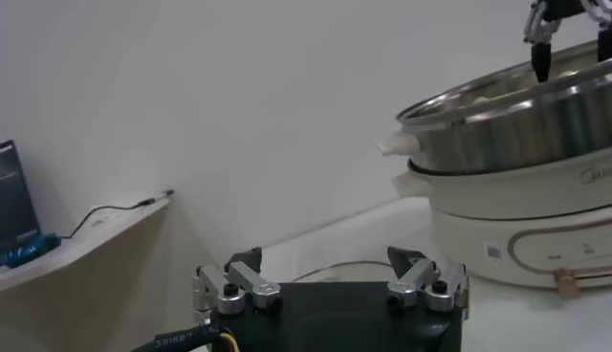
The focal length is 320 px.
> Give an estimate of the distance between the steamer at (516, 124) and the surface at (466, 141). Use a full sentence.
Between the steamer at (516, 124) and the surface at (466, 141), the distance is 4.6 centimeters.
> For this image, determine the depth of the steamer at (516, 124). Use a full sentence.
The range from the camera to the steamer at (516, 124) is 28.6 centimeters.
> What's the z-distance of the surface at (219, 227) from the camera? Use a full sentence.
The z-distance from the camera to the surface at (219, 227) is 80.1 centimeters.
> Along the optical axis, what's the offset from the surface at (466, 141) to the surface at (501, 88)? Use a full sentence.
The depth offset of the surface at (501, 88) relative to the surface at (466, 141) is 19.5 centimeters.
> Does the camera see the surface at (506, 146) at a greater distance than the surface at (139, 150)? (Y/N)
N.
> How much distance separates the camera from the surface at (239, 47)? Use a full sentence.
From the viewpoint of this photo, the surface at (239, 47) is 70.7 centimeters away.
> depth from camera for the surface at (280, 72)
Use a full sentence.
The distance between the camera and the surface at (280, 72) comes out to 71.5 centimeters.
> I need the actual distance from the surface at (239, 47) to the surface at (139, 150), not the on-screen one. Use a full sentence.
The estimated distance from the surface at (139, 150) to the surface at (239, 47) is 34.8 centimeters.
